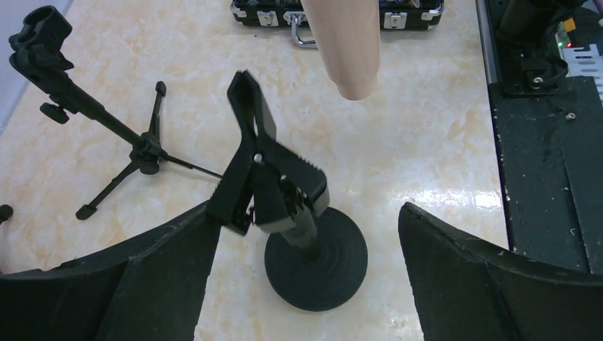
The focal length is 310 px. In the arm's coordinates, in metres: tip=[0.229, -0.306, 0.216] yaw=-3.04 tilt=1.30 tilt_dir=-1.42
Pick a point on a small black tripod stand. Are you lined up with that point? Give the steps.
Small black tripod stand: pixel (38, 60)
Where the gripper would land, going straight down: (340, 263)
Offset right in the picture ~ -0.213 m
Offset up in the picture ~ 0.131 m
Picture right, in the arm's axes = (cos(yaw), sin(yaw)) = (cos(-3.04), sin(-3.04)) = (-0.995, -0.101)
Picture up, in the arm's axes = (-sin(yaw), cos(yaw)) = (0.101, -0.995)
Move = offset right * picture right + offset up * picture up = -0.213 * (-0.995, -0.101) + 0.131 * (0.101, -0.995) = (0.225, -0.109) m
Goal = tip + move = (0.229, -0.306) + (0.225, -0.109) = (0.454, -0.415) m
Length of the move = sqrt(0.225**2 + (-0.109)**2) = 0.250 m
Lined up (within 0.02 m)? 0.250 >= 0.02, so no
